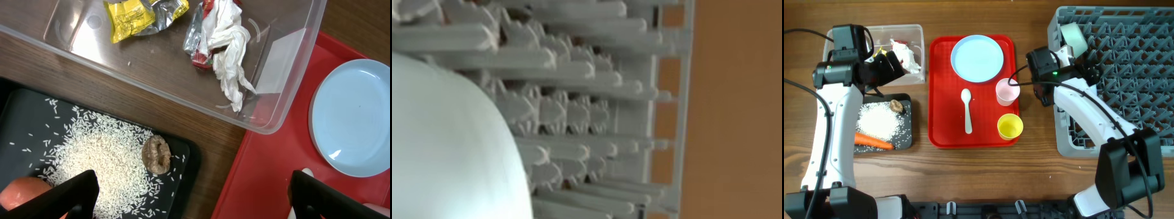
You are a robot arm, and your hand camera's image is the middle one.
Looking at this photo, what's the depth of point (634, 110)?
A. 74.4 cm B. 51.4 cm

B.

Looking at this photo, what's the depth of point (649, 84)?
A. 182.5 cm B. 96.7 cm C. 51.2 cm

C.

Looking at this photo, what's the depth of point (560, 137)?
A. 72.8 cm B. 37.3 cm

B.

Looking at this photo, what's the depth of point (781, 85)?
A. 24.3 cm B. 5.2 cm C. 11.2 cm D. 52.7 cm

D.

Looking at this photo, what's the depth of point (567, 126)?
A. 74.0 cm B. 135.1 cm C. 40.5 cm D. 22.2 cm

C.

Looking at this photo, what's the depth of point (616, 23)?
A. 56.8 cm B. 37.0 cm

B.

